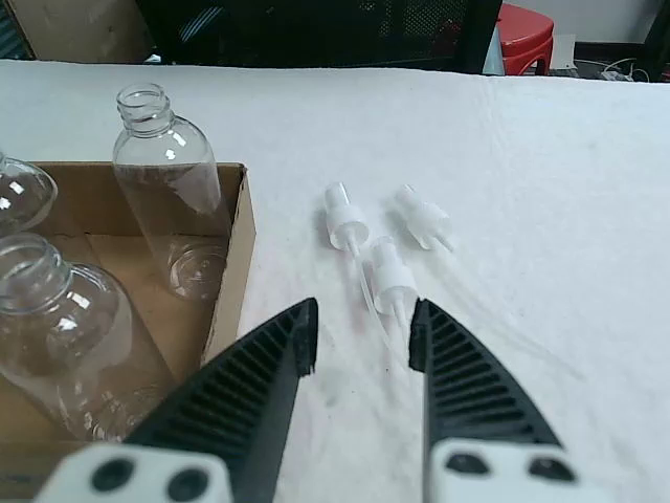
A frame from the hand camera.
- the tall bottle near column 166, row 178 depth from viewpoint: 19.9cm
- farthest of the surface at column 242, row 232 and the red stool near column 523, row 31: the red stool near column 523, row 31
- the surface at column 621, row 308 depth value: 25.5cm
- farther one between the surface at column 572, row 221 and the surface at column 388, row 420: the surface at column 572, row 221
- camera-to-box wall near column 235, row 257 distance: 23.3cm
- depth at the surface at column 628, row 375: 22.7cm
